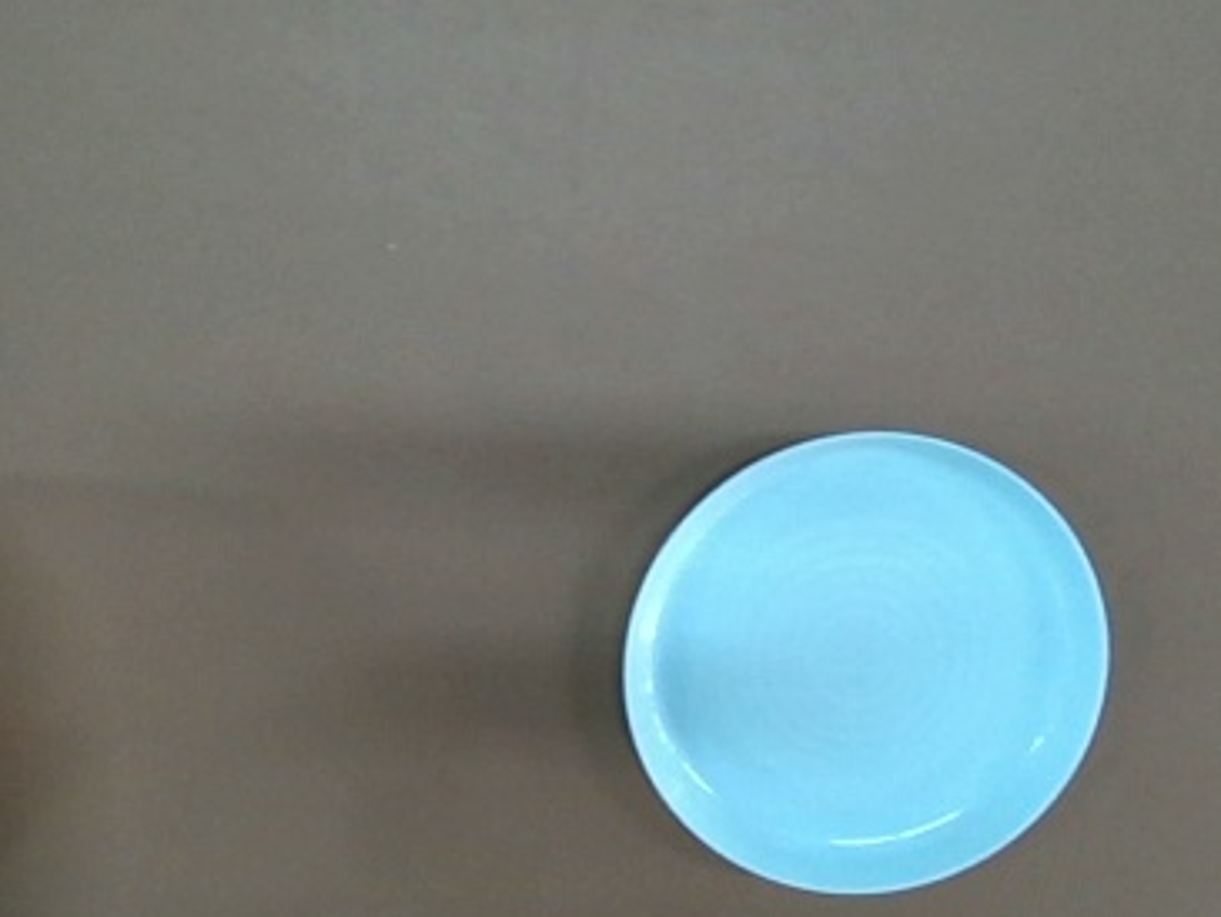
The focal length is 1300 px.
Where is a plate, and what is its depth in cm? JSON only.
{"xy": [864, 650], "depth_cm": 50.4}
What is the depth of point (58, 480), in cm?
48.9
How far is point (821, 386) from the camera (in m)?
0.487
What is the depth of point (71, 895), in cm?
52.7
